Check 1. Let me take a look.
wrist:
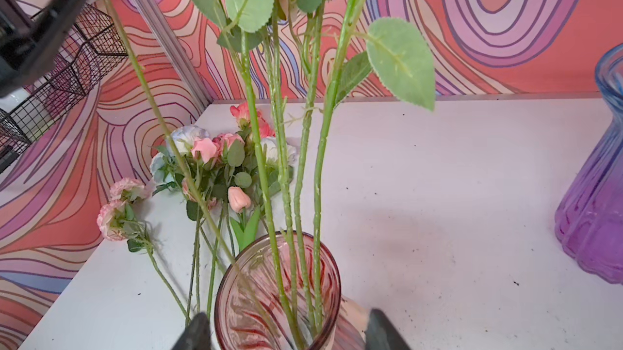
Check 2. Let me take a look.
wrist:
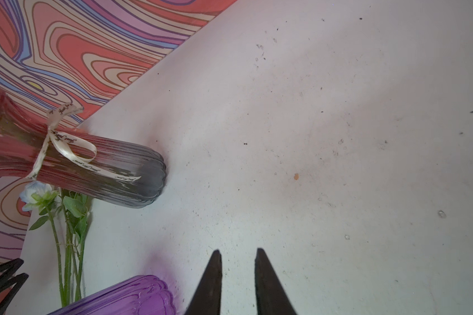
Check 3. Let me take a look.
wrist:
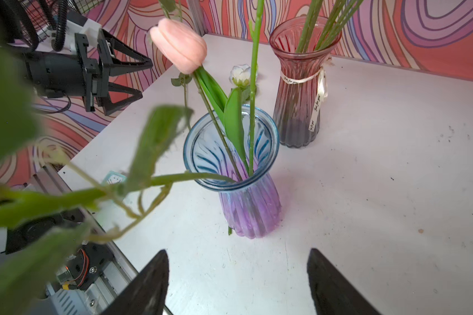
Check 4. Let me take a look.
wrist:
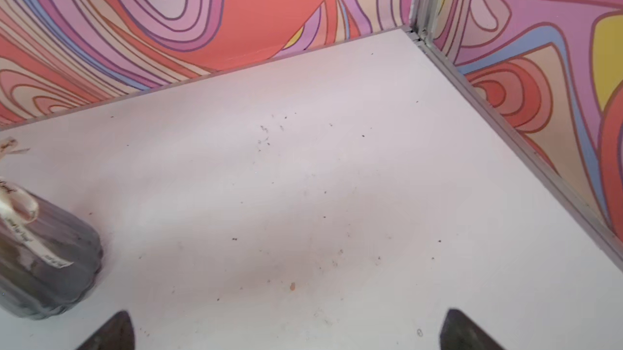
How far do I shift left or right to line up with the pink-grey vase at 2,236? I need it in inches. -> left 9
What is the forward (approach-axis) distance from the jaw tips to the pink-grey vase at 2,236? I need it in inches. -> 6
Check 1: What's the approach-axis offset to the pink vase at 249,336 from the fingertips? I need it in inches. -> 4
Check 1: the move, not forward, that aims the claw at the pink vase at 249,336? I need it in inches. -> left 1; down 6
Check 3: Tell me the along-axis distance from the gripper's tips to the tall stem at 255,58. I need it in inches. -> 5
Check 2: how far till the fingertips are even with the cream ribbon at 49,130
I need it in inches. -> 6
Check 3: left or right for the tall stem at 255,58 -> right
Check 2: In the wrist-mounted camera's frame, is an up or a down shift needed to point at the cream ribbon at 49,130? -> up
